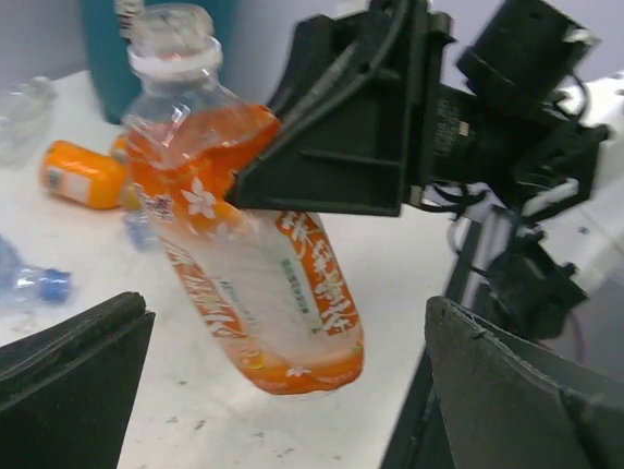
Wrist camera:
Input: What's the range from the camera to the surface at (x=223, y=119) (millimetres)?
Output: 175 millimetres.
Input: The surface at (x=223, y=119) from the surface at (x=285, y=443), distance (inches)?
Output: 13.0 inches.
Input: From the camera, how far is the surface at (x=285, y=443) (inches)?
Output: 16.3 inches.
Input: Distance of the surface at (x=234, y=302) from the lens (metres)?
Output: 0.227 metres.
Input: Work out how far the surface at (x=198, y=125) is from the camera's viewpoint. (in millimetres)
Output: 168 millimetres.
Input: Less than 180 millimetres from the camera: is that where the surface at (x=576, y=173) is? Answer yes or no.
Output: No.
